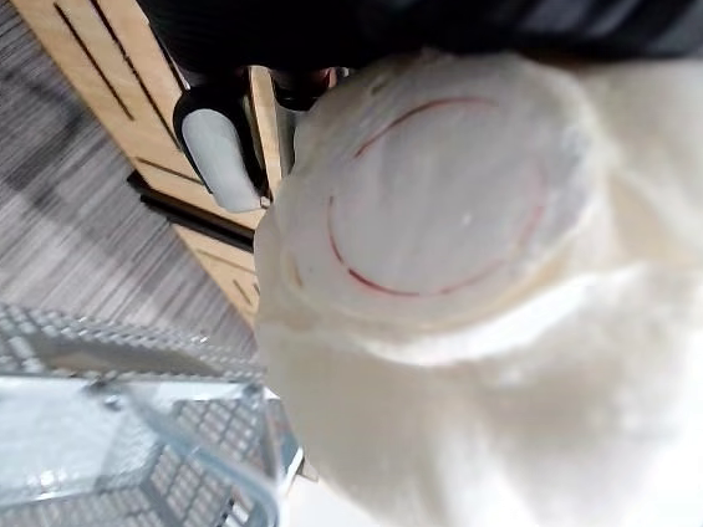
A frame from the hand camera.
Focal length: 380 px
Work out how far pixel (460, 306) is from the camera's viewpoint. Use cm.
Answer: The range from the camera to pixel (460, 306) is 6.0 cm.
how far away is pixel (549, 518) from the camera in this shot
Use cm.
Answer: Pixel (549, 518) has a depth from the camera of 5.9 cm.
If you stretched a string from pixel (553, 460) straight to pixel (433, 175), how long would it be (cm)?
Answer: Pixel (433, 175) lies at a distance from pixel (553, 460) of about 4.8 cm.
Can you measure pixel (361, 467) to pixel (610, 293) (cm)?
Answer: The 3D distance between pixel (361, 467) and pixel (610, 293) comes to 5.0 cm.
